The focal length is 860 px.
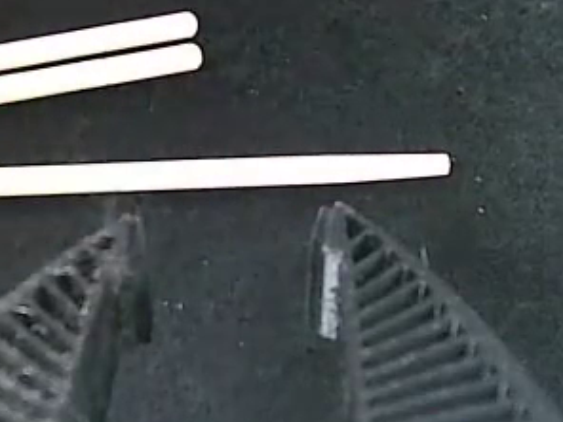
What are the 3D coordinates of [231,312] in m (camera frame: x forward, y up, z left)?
(0.175, -0.020, 0.010)

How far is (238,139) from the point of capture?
0.609 feet

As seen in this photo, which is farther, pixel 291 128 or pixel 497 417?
pixel 291 128

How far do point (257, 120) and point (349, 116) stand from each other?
20mm

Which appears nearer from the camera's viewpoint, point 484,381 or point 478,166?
point 484,381

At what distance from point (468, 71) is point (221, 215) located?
2.56 inches

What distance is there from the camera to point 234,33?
7.57 inches

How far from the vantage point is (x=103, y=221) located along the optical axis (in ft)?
0.574

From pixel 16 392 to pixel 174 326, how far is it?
80 mm

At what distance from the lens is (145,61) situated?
187 mm

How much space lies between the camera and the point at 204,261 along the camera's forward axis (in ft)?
0.580

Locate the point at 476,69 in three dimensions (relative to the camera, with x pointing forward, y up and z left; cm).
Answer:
(19.6, 3.2, -4.4)

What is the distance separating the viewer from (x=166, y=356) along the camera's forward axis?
17.1cm

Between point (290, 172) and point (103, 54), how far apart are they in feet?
0.161

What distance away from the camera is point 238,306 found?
0.175 m

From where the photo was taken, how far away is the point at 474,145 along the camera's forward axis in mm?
190

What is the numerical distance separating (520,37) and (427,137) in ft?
0.111

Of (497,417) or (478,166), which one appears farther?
(478,166)

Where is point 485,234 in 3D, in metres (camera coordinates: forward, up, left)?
(0.185, -0.005, -0.042)

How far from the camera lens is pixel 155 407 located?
16.9 cm

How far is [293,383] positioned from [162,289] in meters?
0.032
